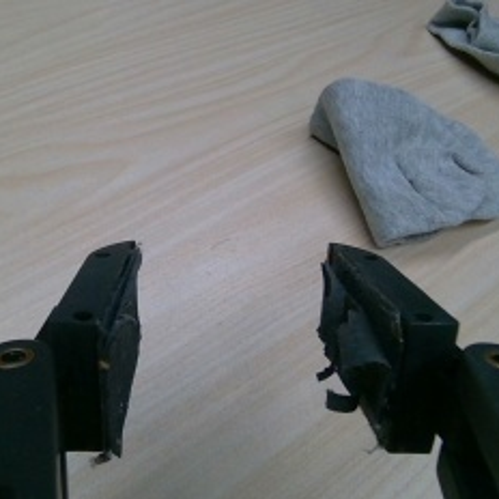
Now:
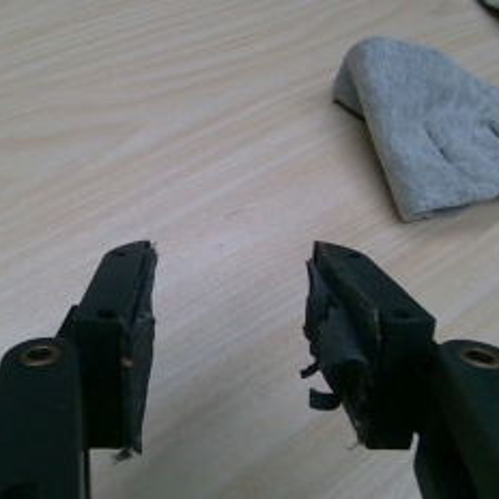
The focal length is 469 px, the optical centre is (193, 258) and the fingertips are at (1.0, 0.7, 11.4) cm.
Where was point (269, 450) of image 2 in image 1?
[259, 465]
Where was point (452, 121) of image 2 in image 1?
[419, 154]
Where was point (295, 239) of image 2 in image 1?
[278, 266]
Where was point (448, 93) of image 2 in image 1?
[415, 128]
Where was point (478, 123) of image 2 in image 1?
[443, 156]
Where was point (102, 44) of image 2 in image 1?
[93, 85]
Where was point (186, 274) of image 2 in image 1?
[176, 301]
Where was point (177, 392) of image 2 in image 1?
[170, 413]
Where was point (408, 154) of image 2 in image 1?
[380, 185]
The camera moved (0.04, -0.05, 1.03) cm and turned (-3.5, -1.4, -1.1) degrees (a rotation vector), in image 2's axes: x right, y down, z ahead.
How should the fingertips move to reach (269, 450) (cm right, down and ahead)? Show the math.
Same point in image 1: (259, 465)
Lens distortion: small
With the camera's turn undone = (259, 465) rotated by (3.5, 1.4, 1.1) degrees = (265, 434)
Disparity in y = 434 - 450 = -16 px
Pixels from centre = 434 - 258 = 176 px
Depth = (focal length * move down - pixels from centre * move ahead) / disparity = (469 * (-0.05) - 176 * 1.03) / (-16) = (-23.45 - 181.28) / (-16) = -204.73 / (-16) = 12.8 cm
Right of the camera = (x - centre x) * depth / focal length = (269 - 193) * 12.8 / 469 = 2.1 cm
Down from the camera = (y - centre y) * depth / focal length = (450 - 258) * 12.8 / 469 = 5.2 cm
Offset = (right, down, depth) - fingertips = (2.1, 5.2, 12.8) - (1.0, 0.7, 11.4) = (1.1, 4.5, 1.4) cm
Between the fingers? no
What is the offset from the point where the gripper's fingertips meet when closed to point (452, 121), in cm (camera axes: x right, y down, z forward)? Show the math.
Same point in image 1: (419, 154)
Lens distortion: small
With the camera's turn undone = (419, 154) rotated by (3.5, 1.4, 1.1) degrees = (439, 127)
Disparity in x = 439 - 452 = -13 px
Pixels from centre = 439 - 193 = 246 px
Depth = (focal length * move right - pixels from centre * move ahead) / disparity = (469 * 0.04 - 246 * 1.03) / (-13) = (18.76 - 253.38) / (-13) = -234.62 / (-13) = 18.0 cm
Right of the camera = (x - centre x) * depth / focal length = (452 - 193) * 18.0 / 469 = 9.9 cm
Down from the camera = (y - centre y) * depth / focal length = (121 - 258) * 18.0 / 469 = -5.3 cm
Offset = (right, down, depth) - fingertips = (9.9, -5.3, 18.0) - (1.0, 0.7, 11.4) = (8.9, -6.0, 6.6) cm
Between the fingers? no
